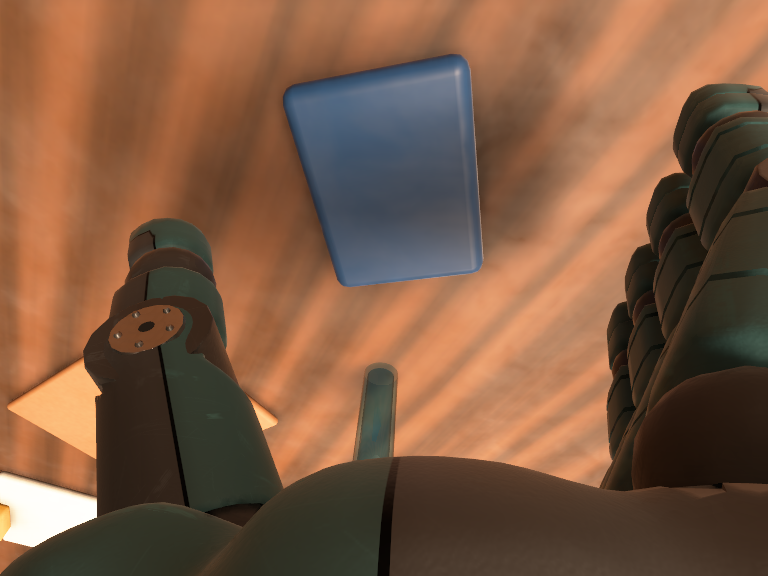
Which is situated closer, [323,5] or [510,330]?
[323,5]

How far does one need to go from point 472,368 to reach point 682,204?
0.216m

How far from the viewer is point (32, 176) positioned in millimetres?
260

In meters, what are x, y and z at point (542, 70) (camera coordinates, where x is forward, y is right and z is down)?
(0.209, 0.074, -0.101)

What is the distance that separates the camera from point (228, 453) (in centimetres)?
8.9

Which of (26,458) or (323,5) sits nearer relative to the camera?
(323,5)

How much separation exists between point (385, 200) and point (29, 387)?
363 mm

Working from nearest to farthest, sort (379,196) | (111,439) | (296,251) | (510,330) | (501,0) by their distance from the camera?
(111,439) → (501,0) → (379,196) → (296,251) → (510,330)

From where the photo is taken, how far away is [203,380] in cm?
10.3

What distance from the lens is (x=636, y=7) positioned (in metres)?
0.192

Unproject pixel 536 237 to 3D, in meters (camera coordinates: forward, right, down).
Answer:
(0.263, 0.089, -0.030)

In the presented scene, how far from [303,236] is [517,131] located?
13.4 cm

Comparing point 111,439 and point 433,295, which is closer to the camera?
point 111,439

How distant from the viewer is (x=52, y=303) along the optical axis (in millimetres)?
322

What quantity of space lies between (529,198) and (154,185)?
213 mm

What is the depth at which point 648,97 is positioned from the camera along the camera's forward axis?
0.213 m

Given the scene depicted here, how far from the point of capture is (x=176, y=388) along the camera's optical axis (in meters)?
0.099

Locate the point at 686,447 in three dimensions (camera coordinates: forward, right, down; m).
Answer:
(0.046, 0.031, 0.016)

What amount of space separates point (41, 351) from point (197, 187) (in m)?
0.219

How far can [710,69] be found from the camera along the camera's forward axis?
0.204 meters

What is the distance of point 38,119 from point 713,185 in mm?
301

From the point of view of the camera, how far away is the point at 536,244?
10.46 inches

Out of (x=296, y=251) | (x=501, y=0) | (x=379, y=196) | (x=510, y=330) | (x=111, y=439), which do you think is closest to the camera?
(x=111, y=439)
